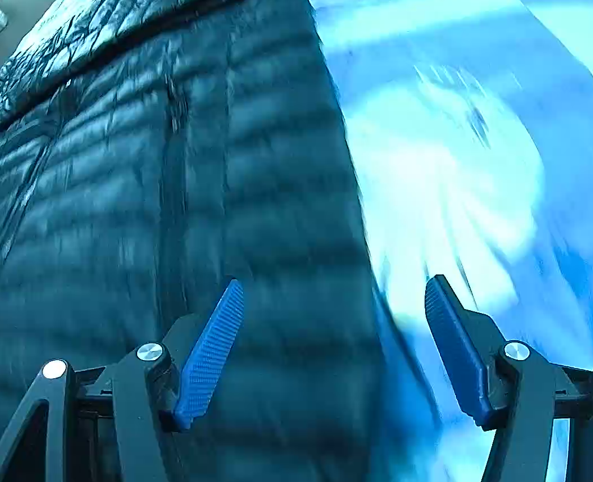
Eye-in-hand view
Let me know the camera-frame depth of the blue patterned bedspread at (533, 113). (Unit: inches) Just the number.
5.6
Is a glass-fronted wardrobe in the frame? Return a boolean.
false
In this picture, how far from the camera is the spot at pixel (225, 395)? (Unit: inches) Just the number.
5.2
